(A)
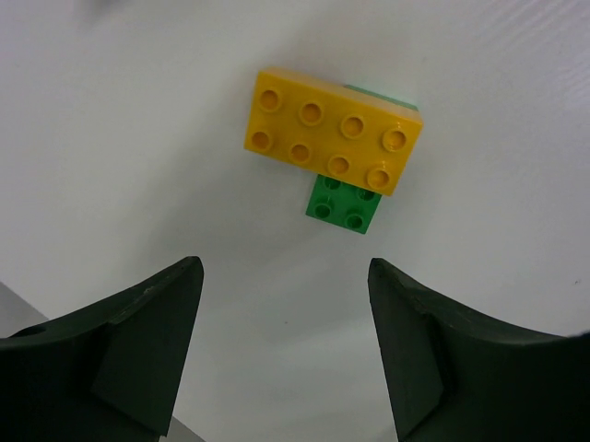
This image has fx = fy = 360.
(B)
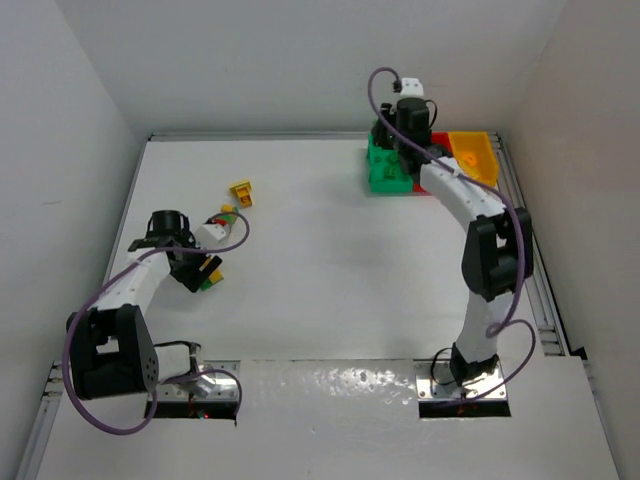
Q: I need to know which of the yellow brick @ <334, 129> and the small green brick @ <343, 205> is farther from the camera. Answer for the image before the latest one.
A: The small green brick, I'd say.
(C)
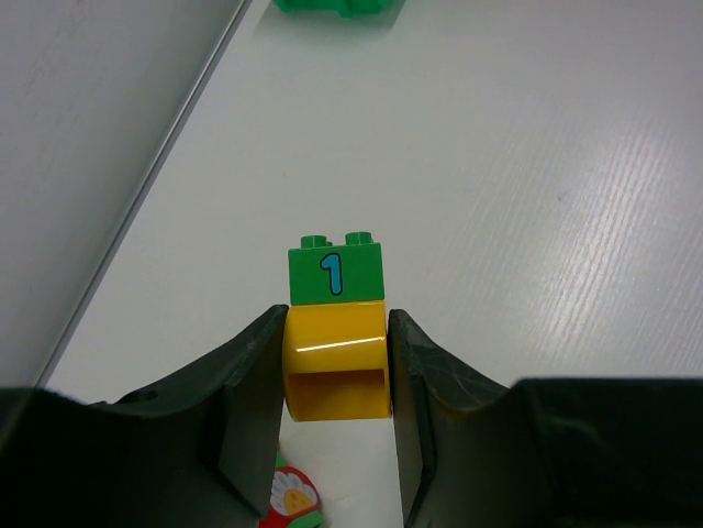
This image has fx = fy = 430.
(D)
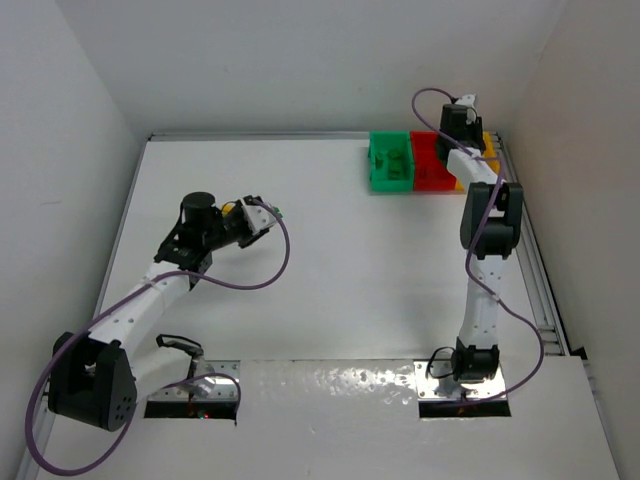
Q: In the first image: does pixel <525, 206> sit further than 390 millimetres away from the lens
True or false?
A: False
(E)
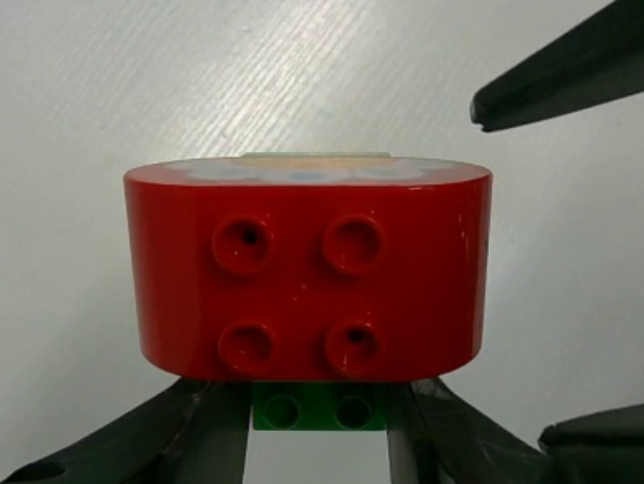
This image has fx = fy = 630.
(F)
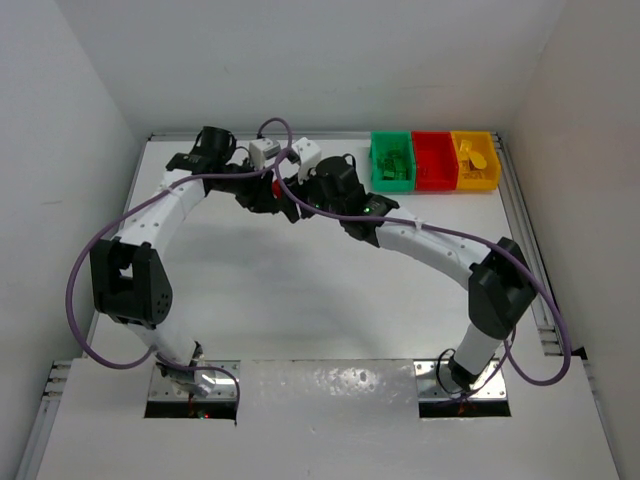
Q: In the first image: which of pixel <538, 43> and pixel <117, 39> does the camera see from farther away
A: Farther: pixel <117, 39>
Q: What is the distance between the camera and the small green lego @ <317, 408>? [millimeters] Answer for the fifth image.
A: Maybe 129 millimetres.
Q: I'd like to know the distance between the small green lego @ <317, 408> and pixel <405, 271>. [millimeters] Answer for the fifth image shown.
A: Around 45 millimetres, point to point.
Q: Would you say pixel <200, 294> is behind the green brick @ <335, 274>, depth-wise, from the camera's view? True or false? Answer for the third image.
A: True
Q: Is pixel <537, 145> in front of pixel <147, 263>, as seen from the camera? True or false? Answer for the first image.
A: True
